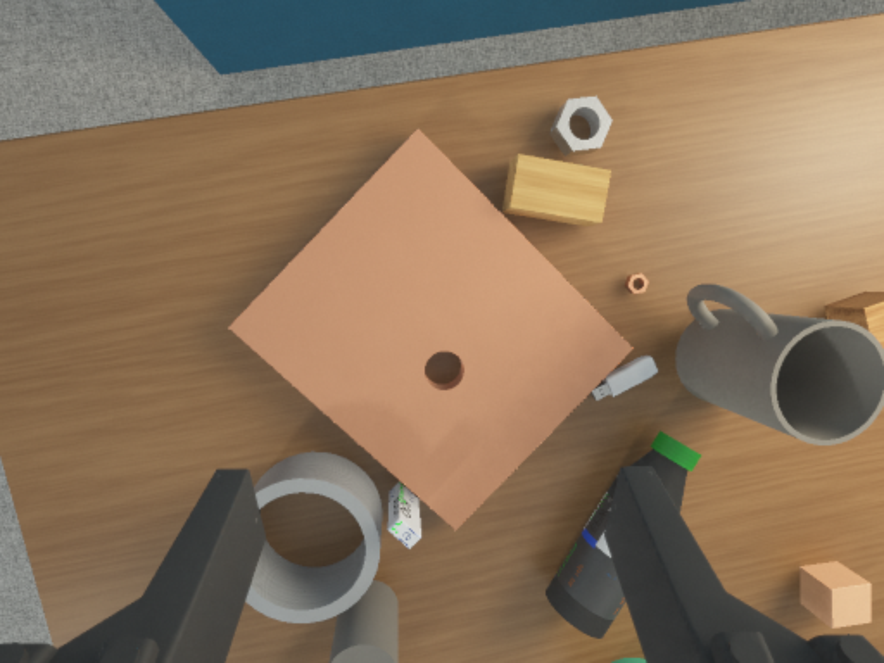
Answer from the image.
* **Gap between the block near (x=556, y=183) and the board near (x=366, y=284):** 0.5 cm
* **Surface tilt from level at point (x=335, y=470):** 90 degrees
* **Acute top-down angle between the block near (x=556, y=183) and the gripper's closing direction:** 9 degrees
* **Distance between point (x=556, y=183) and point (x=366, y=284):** 13.6 cm
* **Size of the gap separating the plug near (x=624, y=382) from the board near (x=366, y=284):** 0.4 cm
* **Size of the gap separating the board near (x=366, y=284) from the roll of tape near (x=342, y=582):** 1.7 cm
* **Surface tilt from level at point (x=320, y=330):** 0 degrees
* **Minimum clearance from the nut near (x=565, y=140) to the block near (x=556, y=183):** 1.0 cm
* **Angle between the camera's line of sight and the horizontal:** 82 degrees
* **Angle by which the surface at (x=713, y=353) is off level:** 90 degrees
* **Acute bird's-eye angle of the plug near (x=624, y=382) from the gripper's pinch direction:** 27 degrees
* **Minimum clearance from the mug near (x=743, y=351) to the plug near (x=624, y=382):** 1.8 cm
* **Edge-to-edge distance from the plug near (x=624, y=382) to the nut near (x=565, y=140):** 14.6 cm
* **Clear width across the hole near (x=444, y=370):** 2.6 cm
